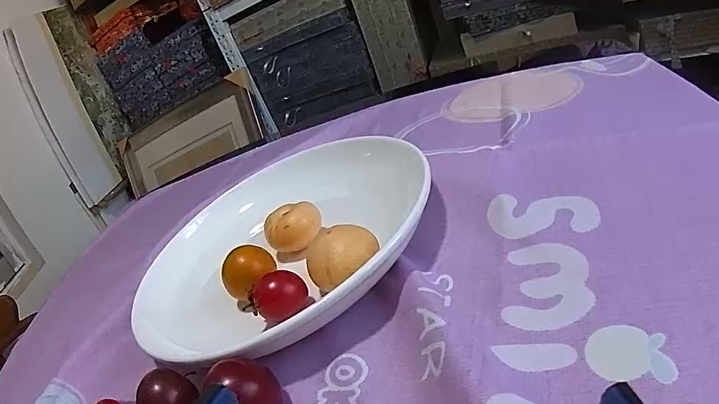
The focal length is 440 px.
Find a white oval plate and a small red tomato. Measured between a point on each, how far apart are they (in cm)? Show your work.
White oval plate: at (374, 183), depth ≈ 35.7 cm
Small red tomato: at (279, 293), depth ≈ 24.7 cm
Difference across the image ≈ 9.5 cm
Depth difference = 35.7 - 24.7 = 11.0 cm
Distance = √(difference across the image² + depth difference²) = √(9.5² + 11.0²) = 14.5 cm
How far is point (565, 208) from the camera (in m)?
0.273
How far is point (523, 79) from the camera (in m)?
0.497
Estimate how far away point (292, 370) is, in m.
0.243
